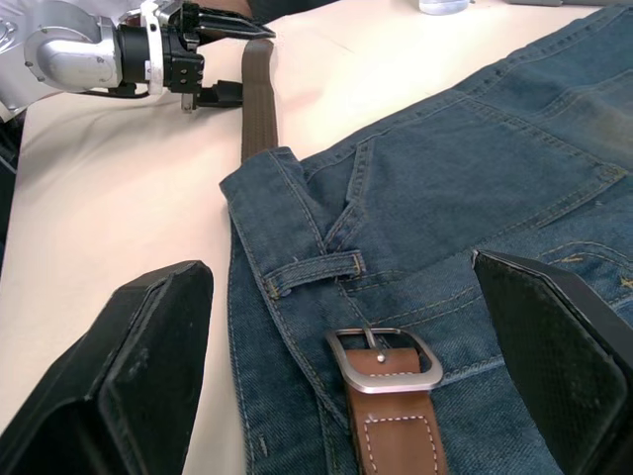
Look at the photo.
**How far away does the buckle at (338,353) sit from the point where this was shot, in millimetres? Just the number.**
159

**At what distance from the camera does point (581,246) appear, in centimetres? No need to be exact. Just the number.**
20

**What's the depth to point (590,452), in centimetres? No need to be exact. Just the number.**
6

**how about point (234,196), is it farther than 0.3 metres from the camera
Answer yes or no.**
no

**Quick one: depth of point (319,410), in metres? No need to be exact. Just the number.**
0.16

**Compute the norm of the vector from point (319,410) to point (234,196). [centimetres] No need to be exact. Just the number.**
15

